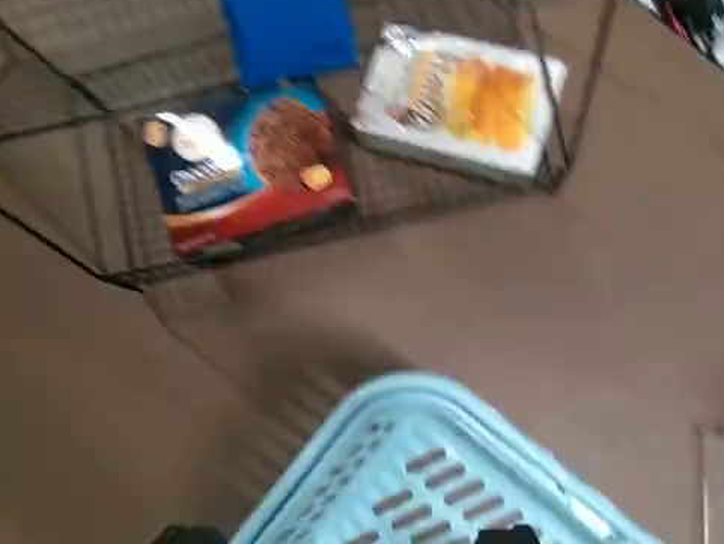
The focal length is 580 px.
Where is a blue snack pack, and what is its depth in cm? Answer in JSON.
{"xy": [291, 33], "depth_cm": 26.9}
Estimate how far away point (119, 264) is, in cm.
55.4
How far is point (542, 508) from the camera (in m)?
0.511
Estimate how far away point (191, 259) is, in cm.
51.3
